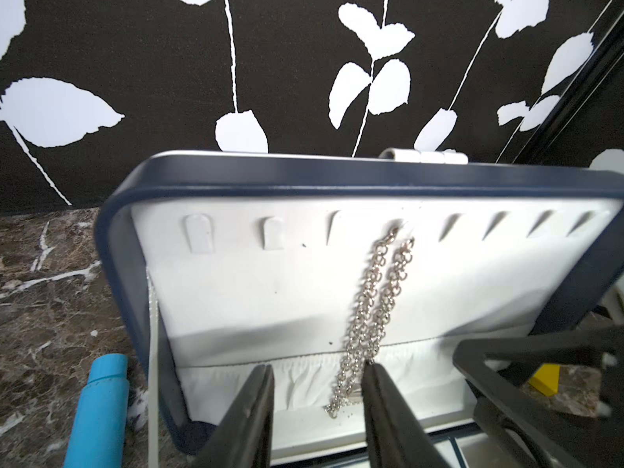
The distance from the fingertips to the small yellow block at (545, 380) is 31cm.
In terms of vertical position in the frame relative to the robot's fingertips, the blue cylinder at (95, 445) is further down.
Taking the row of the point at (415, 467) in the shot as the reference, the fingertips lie above it.
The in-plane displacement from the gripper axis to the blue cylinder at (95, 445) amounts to 15cm to the left and 12cm down.
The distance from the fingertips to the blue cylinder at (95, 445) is 19cm.
